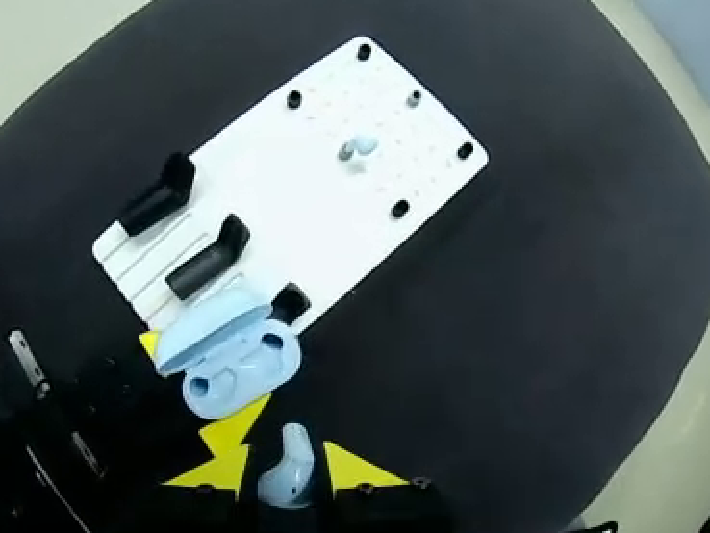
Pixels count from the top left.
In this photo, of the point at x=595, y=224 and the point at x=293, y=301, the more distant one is the point at x=595, y=224.
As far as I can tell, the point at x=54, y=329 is 26 centimetres from the camera.
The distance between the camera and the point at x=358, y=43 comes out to 33 centimetres.
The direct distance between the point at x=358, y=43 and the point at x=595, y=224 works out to 28 centimetres.
